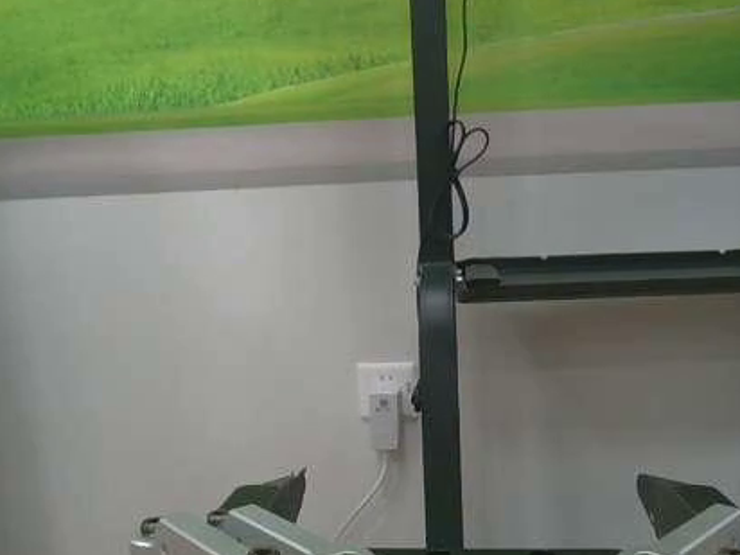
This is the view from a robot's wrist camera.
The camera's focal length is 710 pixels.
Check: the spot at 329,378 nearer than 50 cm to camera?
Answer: No.
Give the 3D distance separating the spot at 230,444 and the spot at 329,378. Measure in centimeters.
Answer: ~19.0 cm.
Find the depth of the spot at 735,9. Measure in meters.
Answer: ~0.893 m.
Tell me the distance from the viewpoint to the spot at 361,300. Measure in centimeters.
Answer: ~102.1 cm.
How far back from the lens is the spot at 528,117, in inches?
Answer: ~37.5 in.
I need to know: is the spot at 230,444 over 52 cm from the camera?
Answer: Yes.
